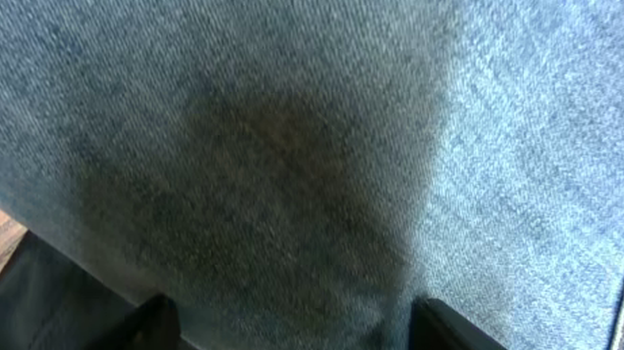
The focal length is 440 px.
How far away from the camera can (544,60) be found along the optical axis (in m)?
0.091

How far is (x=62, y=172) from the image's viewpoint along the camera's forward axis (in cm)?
8.8

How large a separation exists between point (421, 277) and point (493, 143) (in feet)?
0.112

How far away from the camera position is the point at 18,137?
0.085 metres

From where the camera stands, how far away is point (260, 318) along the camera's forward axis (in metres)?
0.103

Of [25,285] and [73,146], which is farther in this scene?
[25,285]

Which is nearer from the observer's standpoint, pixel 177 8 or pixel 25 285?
pixel 177 8

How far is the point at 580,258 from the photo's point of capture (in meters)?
0.107

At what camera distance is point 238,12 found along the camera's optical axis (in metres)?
0.082

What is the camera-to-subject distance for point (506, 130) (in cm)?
9.5

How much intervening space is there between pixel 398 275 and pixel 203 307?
0.149 feet

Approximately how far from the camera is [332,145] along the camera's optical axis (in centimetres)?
9.2

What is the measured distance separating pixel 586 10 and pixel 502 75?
0.020 m

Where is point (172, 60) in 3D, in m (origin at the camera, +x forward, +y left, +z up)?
(0.083, 0.027, 0.022)

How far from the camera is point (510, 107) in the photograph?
9.4cm

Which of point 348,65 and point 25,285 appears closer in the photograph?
point 348,65

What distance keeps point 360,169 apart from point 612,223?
0.062m

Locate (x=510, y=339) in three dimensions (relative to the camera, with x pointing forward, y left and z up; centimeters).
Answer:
(11.2, -4.9, -4.1)

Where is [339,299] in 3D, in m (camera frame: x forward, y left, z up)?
(0.102, -0.006, -0.029)

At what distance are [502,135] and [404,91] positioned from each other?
0.025 m

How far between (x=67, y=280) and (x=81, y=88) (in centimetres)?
6.3
